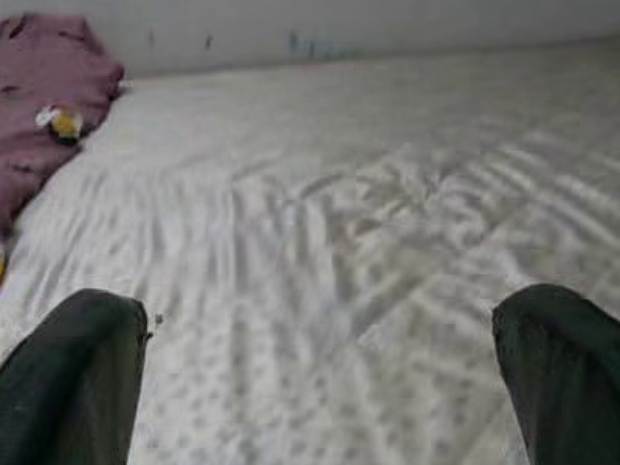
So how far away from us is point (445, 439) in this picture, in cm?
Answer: approx. 30 cm
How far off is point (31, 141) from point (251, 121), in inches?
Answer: approx. 12 in
